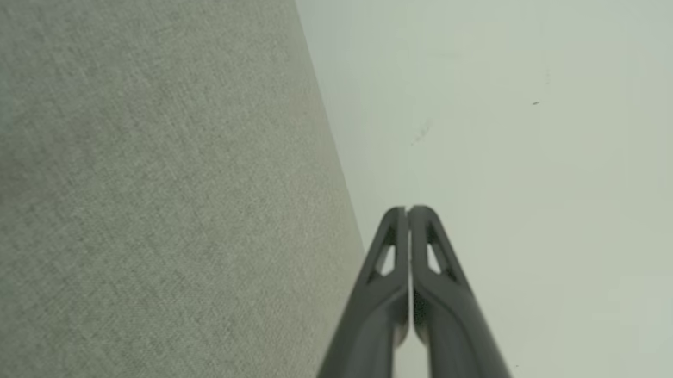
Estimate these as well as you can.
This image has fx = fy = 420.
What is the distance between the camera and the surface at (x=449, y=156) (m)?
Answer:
0.622 m.
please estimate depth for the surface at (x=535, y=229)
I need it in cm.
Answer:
65.2 cm.
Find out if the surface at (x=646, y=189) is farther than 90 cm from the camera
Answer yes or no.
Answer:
No.
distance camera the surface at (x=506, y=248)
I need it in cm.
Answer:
68.1 cm.
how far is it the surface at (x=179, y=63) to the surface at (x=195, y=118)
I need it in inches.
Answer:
1.0 in.
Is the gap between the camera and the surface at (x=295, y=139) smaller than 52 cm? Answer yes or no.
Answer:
Yes.
